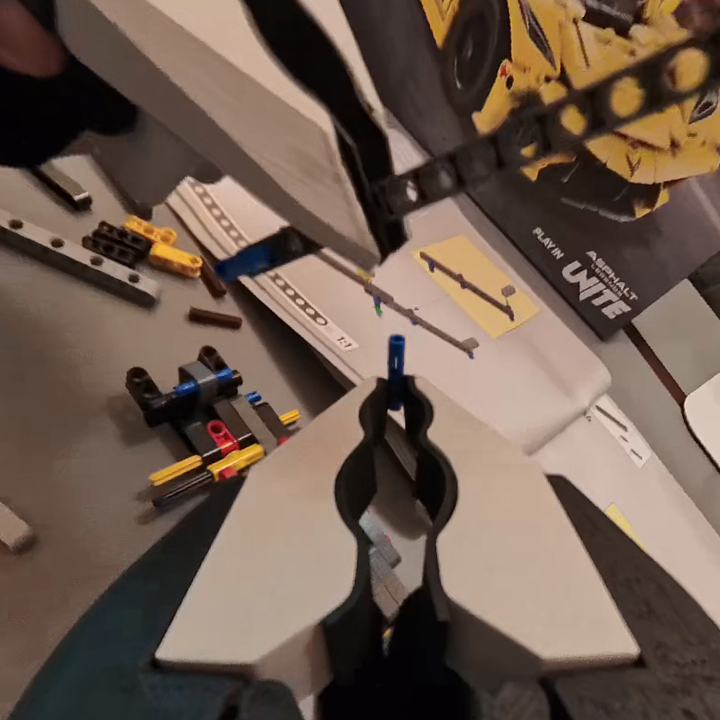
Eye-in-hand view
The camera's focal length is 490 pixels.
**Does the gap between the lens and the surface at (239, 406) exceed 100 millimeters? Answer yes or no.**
Yes

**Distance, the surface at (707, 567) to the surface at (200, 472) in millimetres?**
310 millimeters

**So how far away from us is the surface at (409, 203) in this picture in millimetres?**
102 millimeters

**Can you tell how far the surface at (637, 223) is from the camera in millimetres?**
335 millimeters

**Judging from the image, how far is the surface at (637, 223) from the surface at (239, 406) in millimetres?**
291 millimeters

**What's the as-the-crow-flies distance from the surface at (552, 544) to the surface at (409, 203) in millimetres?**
70 millimeters

